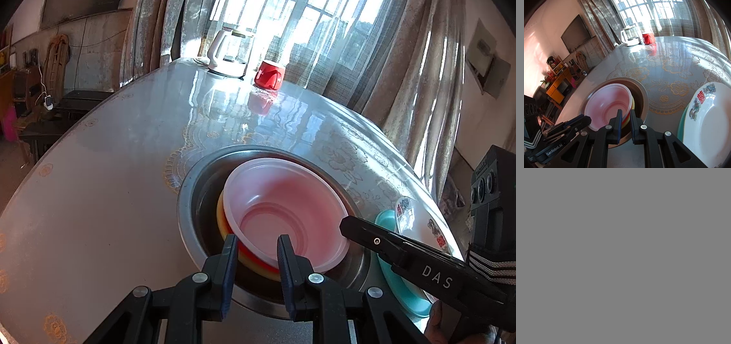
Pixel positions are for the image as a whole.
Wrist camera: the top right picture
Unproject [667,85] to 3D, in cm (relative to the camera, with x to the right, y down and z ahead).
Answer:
(12.0, -1.5, 20.6)

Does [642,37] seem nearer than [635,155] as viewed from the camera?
No

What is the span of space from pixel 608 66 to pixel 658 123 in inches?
15.71

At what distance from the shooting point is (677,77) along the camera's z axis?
210 mm

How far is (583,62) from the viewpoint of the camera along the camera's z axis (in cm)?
161.0

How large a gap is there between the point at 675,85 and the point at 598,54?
1.560m

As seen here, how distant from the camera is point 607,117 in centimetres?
19.0

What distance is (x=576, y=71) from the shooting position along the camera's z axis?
6.039 feet

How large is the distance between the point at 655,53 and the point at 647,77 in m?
0.198

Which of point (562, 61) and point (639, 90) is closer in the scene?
point (639, 90)

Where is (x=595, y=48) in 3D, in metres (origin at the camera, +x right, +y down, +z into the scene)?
(-0.593, -0.818, 1.324)

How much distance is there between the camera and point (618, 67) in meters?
0.381

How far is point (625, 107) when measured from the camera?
0.605 ft

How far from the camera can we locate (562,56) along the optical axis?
1833mm

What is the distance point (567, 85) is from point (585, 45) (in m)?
1.976

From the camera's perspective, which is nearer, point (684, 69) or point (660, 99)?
point (660, 99)

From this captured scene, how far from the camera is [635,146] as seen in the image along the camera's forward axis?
0.432 feet
